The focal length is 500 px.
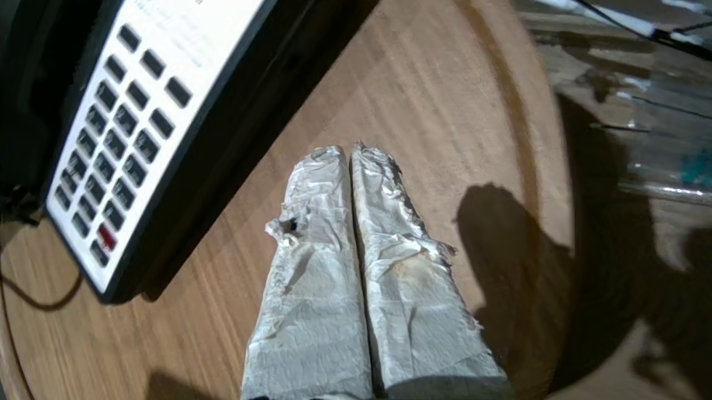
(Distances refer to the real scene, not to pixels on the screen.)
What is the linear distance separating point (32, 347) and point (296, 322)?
1.145 feet

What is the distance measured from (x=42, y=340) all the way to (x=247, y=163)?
21.5 centimetres

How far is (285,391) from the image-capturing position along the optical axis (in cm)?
6.9

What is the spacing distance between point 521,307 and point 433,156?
0.069 m

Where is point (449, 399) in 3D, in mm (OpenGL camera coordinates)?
(13, -28, -71)

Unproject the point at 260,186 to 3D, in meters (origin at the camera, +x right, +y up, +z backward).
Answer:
(-0.050, 0.007, -0.252)

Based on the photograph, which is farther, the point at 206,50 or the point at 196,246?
the point at 196,246

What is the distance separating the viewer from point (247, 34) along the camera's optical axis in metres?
0.196

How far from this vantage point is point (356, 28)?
0.756 feet

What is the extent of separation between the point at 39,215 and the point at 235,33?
23.0 cm

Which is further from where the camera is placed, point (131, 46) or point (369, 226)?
point (131, 46)

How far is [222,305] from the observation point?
0.261 metres

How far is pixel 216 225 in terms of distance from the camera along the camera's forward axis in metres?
0.263

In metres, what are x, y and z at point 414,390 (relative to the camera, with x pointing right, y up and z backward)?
(0.008, -0.027, -0.072)

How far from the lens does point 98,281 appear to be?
0.257 m

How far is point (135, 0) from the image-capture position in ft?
0.722

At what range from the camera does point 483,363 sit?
7.6 cm

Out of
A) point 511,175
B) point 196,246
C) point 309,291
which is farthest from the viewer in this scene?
point 196,246

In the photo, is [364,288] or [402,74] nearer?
[364,288]

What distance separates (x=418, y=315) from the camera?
0.081m

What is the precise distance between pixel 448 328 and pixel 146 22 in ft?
0.673

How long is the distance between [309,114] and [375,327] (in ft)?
0.571

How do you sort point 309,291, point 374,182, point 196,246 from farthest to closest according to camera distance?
point 196,246, point 374,182, point 309,291
